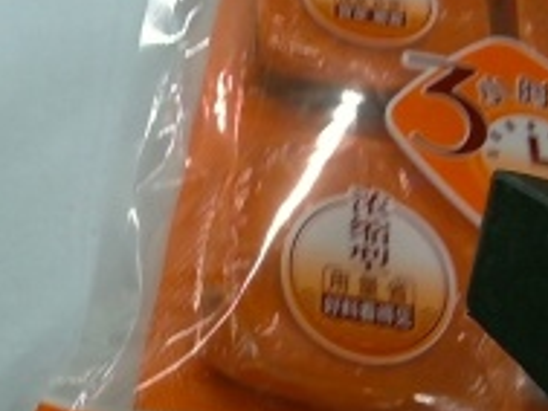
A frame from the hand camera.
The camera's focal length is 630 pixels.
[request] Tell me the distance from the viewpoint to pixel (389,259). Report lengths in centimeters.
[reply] 13.2 centimeters from the camera.
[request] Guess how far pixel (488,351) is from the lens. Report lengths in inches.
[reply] Around 5.2 inches.
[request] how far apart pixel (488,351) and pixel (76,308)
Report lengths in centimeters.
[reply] About 8.6 centimeters.
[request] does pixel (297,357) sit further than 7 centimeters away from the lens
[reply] Yes.
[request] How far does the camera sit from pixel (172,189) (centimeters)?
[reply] Depth: 15.8 centimeters.
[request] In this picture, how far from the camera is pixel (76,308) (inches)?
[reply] Its depth is about 5.4 inches.
